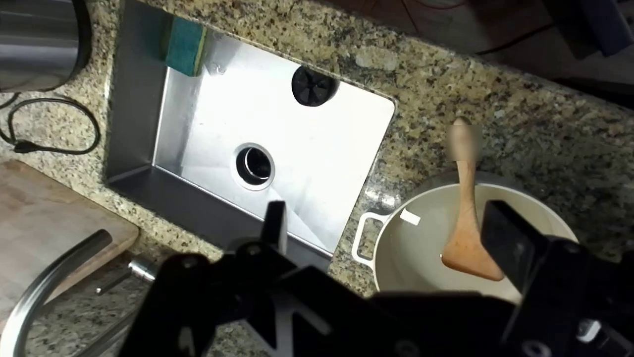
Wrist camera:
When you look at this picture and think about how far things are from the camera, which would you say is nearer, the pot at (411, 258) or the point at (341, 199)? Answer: The pot at (411, 258)
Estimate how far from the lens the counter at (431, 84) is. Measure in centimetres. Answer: 50.5 centimetres
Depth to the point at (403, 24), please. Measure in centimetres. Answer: 130.4 centimetres
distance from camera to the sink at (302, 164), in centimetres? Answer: 78.4 centimetres
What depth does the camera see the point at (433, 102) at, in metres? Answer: 0.511 metres
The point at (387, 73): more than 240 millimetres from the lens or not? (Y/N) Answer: Y
